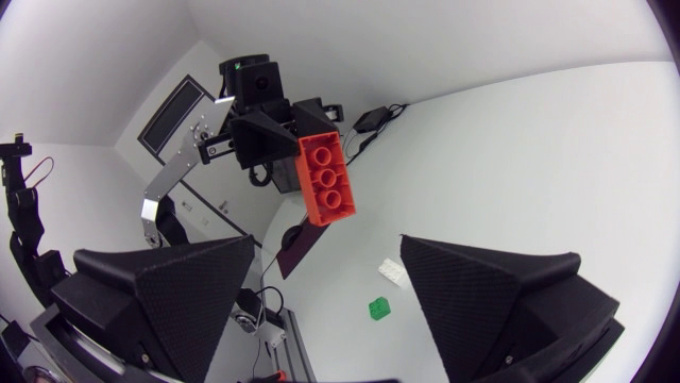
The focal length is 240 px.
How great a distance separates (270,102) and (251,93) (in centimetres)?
2.3

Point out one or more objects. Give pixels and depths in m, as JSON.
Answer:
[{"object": "red brick", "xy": [326, 178], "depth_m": 0.182}]

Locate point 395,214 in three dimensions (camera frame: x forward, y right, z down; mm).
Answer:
(569, 157, 85)

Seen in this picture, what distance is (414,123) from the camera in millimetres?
835

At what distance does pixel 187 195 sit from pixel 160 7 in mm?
2042

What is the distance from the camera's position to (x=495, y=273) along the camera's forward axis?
1.93 inches

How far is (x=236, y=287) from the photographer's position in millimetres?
88

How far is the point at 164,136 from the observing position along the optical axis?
92.04 inches

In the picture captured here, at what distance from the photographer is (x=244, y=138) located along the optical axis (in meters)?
0.20

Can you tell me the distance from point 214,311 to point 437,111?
33.43 inches

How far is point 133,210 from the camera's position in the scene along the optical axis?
1686 millimetres

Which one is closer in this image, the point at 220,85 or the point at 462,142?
the point at 462,142

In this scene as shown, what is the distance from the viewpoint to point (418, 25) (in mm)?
606

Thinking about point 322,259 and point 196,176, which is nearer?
point 322,259

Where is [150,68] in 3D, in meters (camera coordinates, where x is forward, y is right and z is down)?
(1.875, -1.959, -1.197)

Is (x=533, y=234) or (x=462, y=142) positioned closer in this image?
(x=533, y=234)

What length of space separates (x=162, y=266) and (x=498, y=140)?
56.3 centimetres

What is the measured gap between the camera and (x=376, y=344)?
1.093 ft
